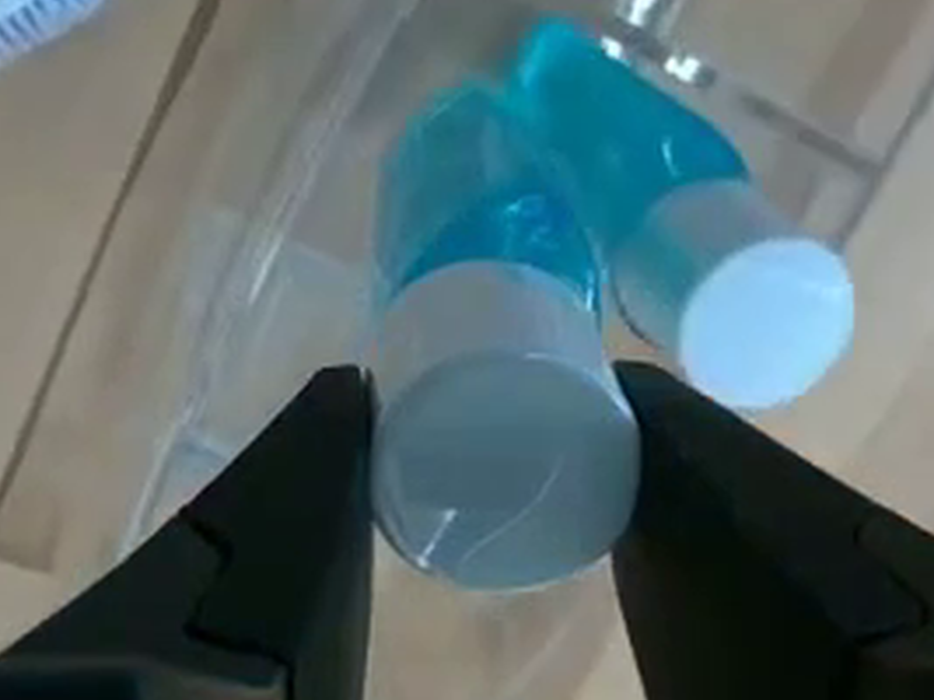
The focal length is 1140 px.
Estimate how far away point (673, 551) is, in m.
0.086
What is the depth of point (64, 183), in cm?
21.3
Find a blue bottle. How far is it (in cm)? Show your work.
Pixel: (501, 428)
Edge pixels: (379, 337), (599, 337)
Size in the image = 599 - 379 = 220 px
Actual size ≈ 1.9 cm
Distance = focal length · actual size / size in the image = 1140 · 1.9 / 220 = 9.8 cm
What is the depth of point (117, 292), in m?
0.223
